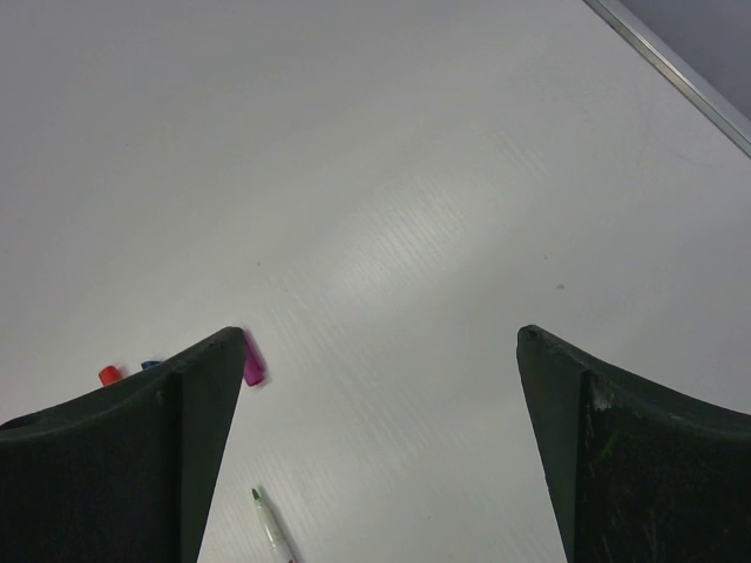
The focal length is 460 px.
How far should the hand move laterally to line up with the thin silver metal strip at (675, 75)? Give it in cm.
19.4 cm to the right
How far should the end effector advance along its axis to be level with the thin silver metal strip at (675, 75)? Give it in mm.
215 mm
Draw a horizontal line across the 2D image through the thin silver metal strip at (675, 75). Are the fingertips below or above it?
below
